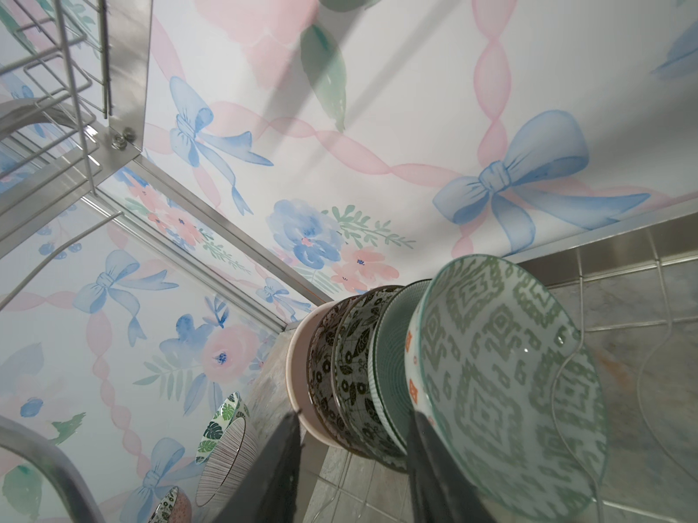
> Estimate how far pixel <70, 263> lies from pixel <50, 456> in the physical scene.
24.0 in
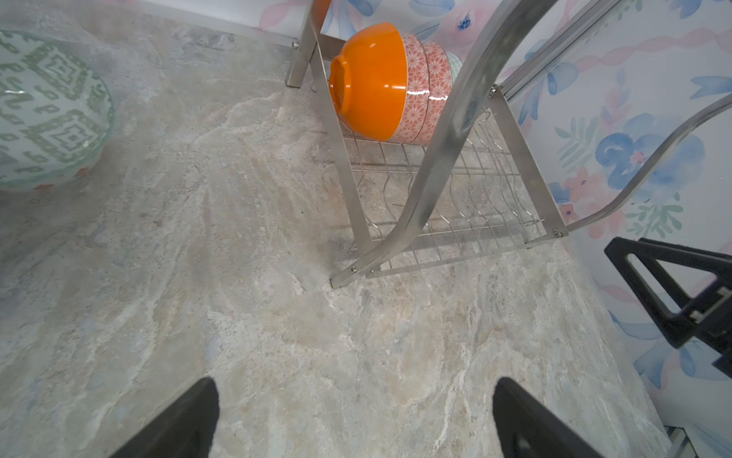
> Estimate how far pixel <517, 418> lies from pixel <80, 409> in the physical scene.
10.8 in
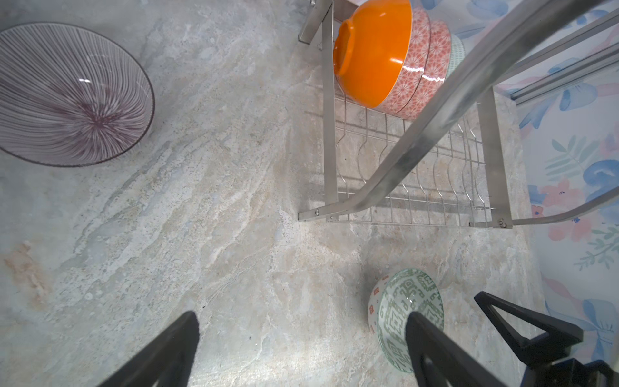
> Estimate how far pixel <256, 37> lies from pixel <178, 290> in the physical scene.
12.7 in
